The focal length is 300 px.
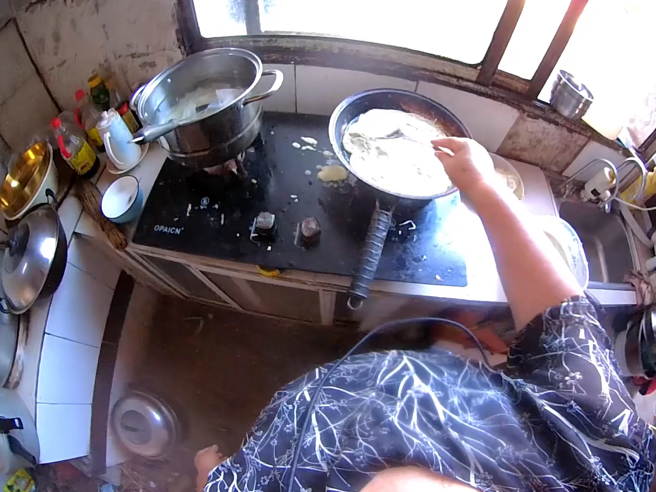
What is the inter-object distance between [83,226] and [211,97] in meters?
0.614

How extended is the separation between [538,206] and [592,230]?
0.504 m

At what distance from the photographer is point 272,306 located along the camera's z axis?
3.691 feet

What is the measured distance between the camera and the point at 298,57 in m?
0.670

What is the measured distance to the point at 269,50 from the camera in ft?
2.144

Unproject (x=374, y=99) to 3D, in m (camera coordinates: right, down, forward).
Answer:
(0.104, -0.332, 0.609)

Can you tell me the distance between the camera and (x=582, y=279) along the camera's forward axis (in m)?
0.573

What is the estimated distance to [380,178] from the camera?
535 mm

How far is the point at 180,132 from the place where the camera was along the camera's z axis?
48.7 centimetres

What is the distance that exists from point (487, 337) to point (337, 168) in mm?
727

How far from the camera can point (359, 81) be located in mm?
714

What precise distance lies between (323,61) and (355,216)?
1.433 feet

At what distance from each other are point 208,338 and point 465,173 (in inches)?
49.65

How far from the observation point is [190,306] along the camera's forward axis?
1187 mm

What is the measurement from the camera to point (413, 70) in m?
0.658

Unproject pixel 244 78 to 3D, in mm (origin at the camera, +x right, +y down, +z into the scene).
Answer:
(-173, -332, 506)

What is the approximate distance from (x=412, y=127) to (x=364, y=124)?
107 millimetres

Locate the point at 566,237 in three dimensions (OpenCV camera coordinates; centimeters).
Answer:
(70.5, -1.5, 66.5)
